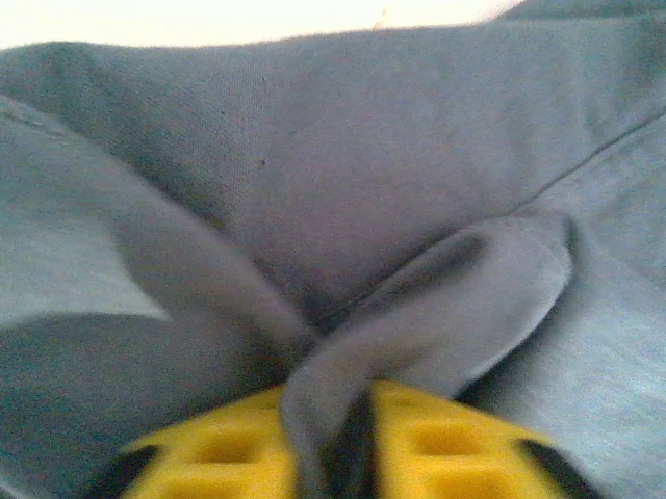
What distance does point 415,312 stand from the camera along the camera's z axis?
3.76 inches

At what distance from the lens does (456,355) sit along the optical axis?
0.096 metres

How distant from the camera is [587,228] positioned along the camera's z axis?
12.7 cm

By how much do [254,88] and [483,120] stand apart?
0.066 metres

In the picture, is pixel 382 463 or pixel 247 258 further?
pixel 247 258

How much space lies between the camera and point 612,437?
0.113 meters

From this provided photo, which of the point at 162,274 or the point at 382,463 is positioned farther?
the point at 162,274

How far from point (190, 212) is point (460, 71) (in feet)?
0.276

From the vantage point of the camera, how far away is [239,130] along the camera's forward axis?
0.320 feet

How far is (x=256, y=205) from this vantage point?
3.93 inches

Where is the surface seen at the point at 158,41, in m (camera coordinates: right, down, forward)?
(-0.041, -0.049, 0.096)

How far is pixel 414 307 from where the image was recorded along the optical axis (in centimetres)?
9.6

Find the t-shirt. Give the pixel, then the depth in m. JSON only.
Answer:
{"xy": [364, 177], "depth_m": 0.108}

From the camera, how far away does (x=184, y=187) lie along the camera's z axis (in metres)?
0.095

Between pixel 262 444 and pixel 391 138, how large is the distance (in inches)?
3.16

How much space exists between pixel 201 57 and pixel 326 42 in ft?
0.104

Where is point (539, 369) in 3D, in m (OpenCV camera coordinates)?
(0.055, 0.032, 0.108)

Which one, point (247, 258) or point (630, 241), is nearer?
point (247, 258)
